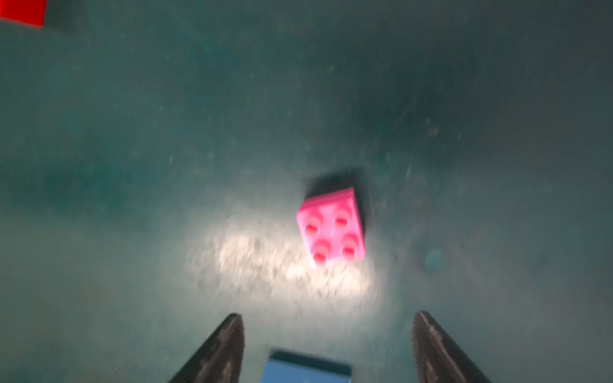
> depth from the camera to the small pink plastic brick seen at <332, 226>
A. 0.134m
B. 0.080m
A
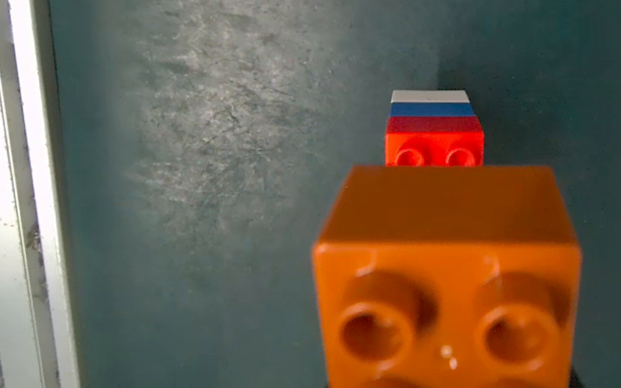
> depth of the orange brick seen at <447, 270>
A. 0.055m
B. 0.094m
A
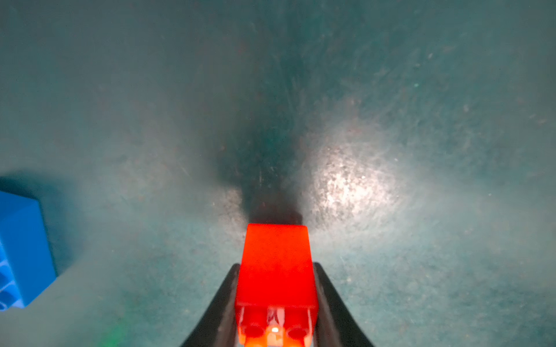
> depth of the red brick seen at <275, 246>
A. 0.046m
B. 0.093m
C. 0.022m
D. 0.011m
B
